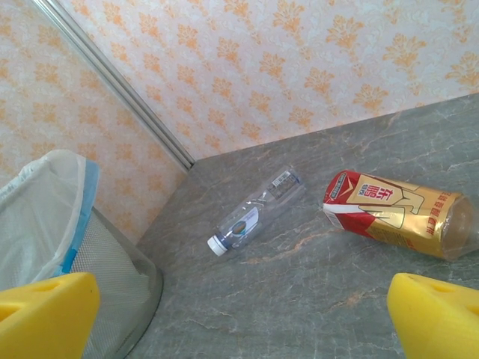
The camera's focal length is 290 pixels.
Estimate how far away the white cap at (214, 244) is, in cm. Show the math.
True span ≈ 3.1 cm
Opposite edges: (210, 238), (222, 254)
Apparent span = √((222 − 210)² + (254 − 238)²) = 20 px
Depth = focal length × true span / apparent span = 290 × 3.1 / 20 = 45.0 cm
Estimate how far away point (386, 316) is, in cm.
28.4
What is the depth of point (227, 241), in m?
0.454
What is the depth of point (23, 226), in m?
0.370
